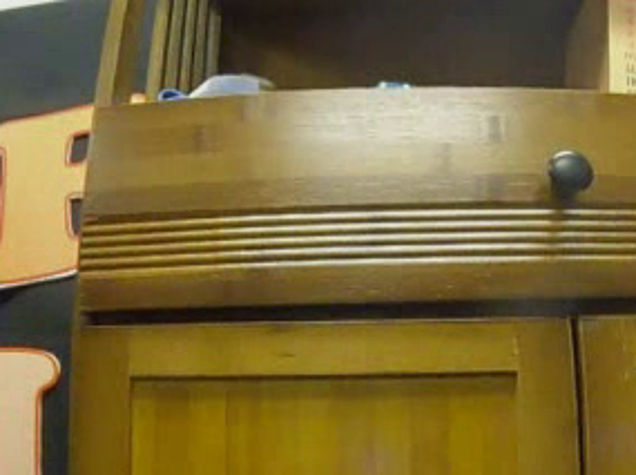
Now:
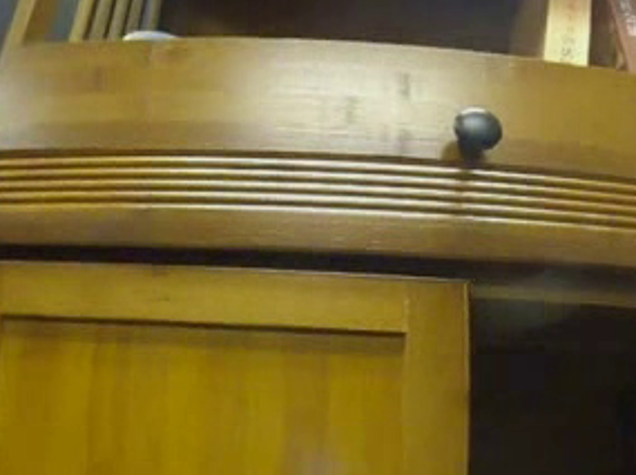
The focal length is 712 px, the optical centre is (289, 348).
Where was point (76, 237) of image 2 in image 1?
[197, 297]
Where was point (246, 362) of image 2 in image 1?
[371, 408]
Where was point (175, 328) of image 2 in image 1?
[301, 381]
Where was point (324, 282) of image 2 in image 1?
[438, 328]
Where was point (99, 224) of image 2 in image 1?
[217, 283]
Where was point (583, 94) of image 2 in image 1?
out of view
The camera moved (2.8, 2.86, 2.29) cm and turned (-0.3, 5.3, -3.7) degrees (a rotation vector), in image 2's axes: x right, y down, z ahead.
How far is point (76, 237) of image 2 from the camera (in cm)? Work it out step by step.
Same point in image 1: (197, 297)
Lens distortion: too large to triangulate
Estimated depth ~ 36.2 cm
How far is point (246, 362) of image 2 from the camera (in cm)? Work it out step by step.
Same point in image 1: (371, 408)
Lens distortion: too large to triangulate
Estimated depth ~ 35.8 cm
